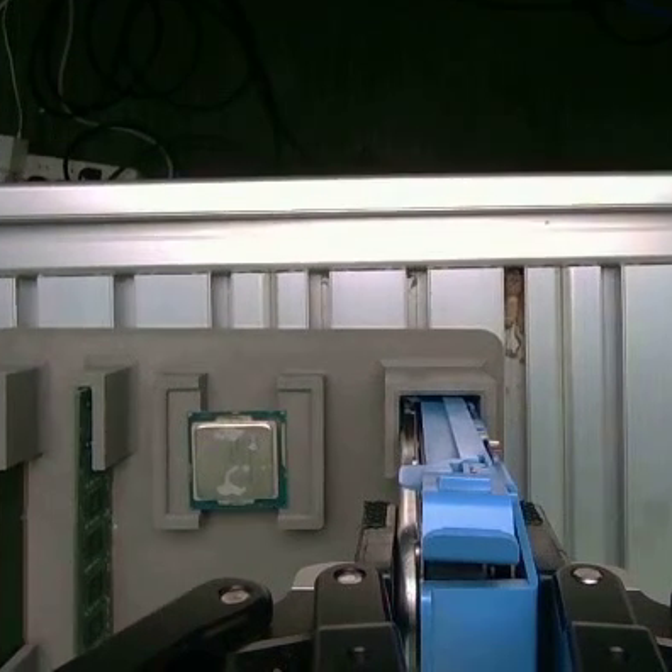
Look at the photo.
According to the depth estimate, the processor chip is 25.4 centimeters from the camera.
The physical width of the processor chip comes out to 3.5 centimeters.
